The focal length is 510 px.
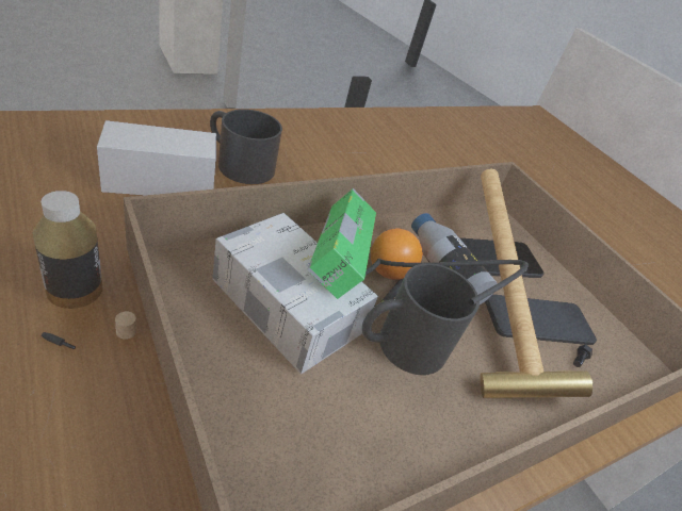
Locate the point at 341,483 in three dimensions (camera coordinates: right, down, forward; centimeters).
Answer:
(0.0, 20.2, 44.8)

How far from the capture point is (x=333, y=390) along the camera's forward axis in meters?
0.517

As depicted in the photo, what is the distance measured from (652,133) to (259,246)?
3.014 ft

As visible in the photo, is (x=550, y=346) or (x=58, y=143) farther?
(x=58, y=143)

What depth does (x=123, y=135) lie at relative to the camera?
645 millimetres

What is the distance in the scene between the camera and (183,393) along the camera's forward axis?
39.9cm

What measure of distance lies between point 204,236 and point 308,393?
24.8 cm

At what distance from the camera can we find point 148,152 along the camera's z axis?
634 mm

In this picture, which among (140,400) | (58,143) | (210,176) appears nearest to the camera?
(140,400)

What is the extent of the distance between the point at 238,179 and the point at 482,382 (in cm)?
43.9

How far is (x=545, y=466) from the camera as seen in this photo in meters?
0.511

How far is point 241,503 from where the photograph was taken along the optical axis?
41.7 cm

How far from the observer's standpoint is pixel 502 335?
628mm

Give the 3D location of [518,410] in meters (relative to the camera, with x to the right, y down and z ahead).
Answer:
(0.194, 0.169, 0.552)

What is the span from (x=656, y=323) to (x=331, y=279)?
45.3 centimetres

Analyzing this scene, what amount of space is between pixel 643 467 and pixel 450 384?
0.920 m

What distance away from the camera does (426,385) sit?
548mm

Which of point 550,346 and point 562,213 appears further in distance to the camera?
point 562,213

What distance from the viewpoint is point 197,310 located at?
55.2 cm

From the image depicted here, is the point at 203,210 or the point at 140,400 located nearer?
the point at 140,400

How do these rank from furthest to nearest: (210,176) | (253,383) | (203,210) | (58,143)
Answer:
1. (58,143)
2. (210,176)
3. (203,210)
4. (253,383)

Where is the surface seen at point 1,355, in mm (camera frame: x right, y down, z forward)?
(-313, 92, 466)

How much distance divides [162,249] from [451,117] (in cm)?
72.8
